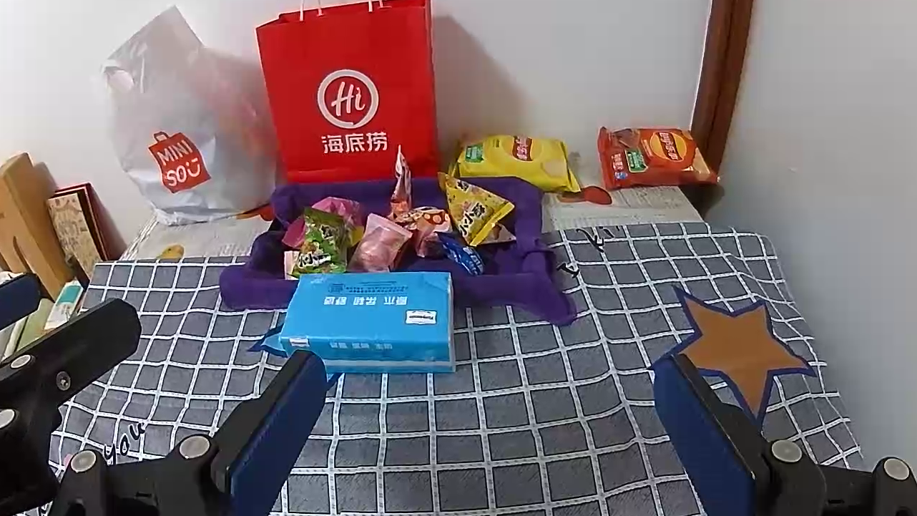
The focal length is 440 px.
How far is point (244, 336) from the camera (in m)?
0.415
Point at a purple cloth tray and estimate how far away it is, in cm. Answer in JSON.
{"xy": [247, 283], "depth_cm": 42.9}
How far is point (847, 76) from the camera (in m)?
0.375
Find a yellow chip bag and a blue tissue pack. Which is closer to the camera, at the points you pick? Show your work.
Yellow chip bag: pixel (518, 162), depth ≈ 63.6 cm
Blue tissue pack: pixel (372, 319), depth ≈ 37.0 cm
Compare the depths: 37.0 < 63.6
Closer to the camera: blue tissue pack
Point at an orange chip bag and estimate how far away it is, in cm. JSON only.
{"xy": [654, 158], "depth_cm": 65.8}
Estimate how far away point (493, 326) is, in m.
0.440
